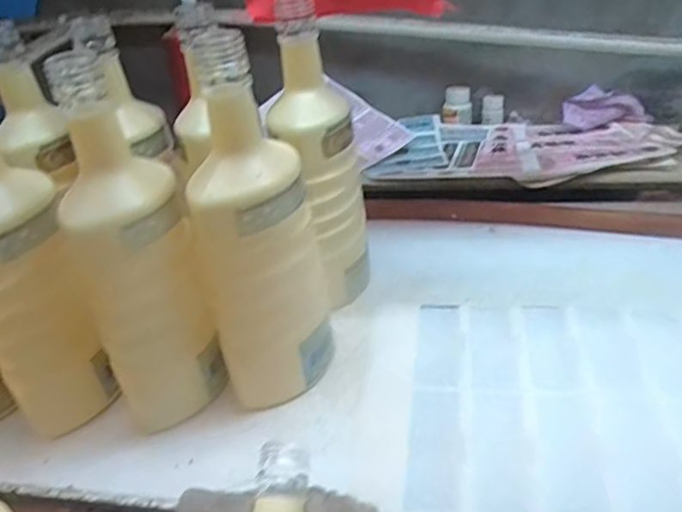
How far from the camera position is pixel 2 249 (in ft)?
1.159

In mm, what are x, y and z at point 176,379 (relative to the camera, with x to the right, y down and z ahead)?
(-118, 88, 408)

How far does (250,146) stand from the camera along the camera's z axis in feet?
1.156

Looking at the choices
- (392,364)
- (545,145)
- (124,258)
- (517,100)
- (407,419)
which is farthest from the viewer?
(517,100)

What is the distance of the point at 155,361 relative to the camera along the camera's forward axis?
0.392 m

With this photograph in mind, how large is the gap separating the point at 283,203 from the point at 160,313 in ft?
0.368

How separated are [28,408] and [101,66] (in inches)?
9.90

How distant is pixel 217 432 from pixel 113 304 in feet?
0.404

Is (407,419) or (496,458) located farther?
(407,419)

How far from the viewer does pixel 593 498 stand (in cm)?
33.8

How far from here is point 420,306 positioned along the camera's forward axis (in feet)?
1.661

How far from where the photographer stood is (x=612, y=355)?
0.424 m

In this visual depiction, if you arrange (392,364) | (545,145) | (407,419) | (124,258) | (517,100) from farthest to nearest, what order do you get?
(517,100), (545,145), (392,364), (407,419), (124,258)

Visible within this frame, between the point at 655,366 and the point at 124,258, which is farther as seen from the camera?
the point at 655,366

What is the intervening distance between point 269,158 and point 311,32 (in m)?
0.127

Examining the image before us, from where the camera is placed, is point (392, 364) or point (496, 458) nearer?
point (496, 458)

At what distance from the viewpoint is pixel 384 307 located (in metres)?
0.506

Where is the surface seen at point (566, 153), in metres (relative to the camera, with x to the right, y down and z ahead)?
(0.265, -0.121, 0.670)

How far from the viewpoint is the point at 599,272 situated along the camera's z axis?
510 millimetres

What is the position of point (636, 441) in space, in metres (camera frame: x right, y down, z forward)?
(0.187, 0.118, 0.363)

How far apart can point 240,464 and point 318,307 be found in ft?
0.389

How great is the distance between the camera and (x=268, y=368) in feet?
1.321

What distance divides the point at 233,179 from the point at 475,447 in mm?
234
